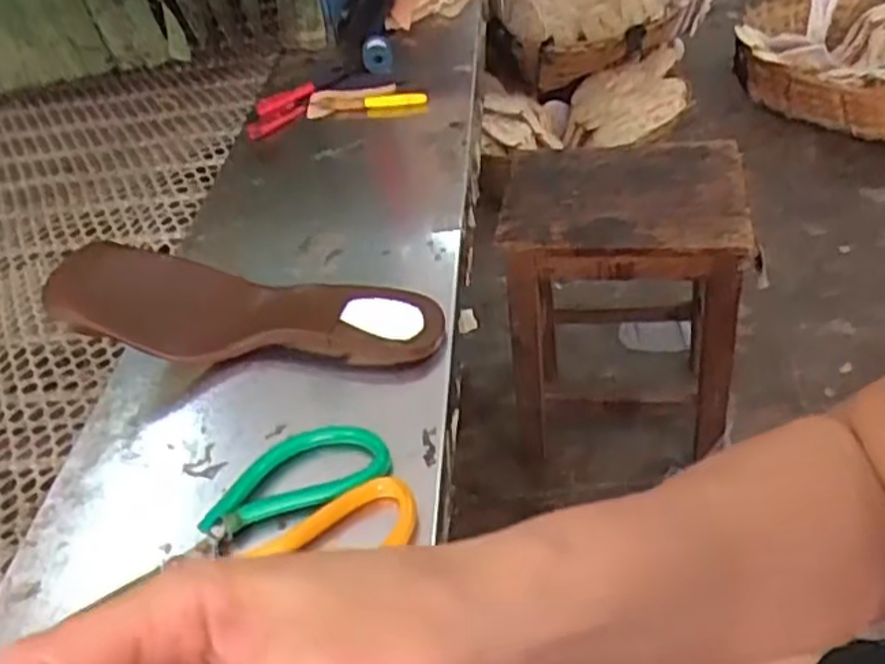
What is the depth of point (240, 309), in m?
0.478
